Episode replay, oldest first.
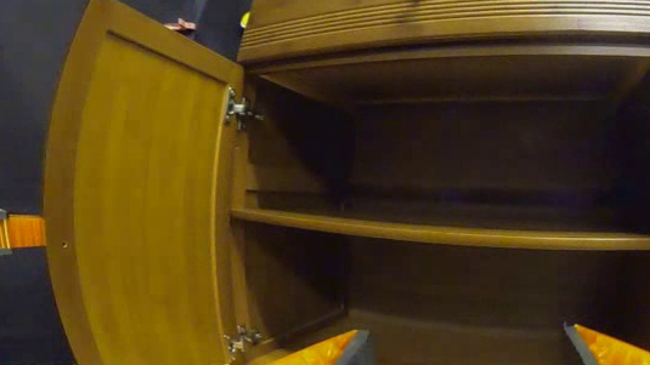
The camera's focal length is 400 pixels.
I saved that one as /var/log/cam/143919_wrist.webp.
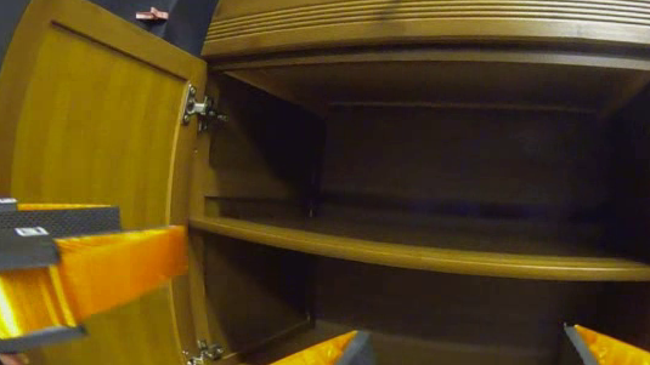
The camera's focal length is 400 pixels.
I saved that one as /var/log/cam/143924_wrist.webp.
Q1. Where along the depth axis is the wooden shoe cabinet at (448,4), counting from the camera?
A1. 342 mm

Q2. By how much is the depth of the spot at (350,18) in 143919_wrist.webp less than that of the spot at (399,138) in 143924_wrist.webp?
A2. 271 mm

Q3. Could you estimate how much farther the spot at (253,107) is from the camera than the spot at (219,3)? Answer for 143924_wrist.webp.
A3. 111 mm

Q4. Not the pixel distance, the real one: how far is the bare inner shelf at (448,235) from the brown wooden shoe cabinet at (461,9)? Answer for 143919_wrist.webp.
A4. 292 mm

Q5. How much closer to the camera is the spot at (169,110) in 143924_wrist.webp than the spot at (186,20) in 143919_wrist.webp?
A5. 732 mm

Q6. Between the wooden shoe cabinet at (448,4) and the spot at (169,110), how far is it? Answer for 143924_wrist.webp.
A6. 355 mm

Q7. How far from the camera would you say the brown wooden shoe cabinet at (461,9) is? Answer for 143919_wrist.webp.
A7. 378 mm

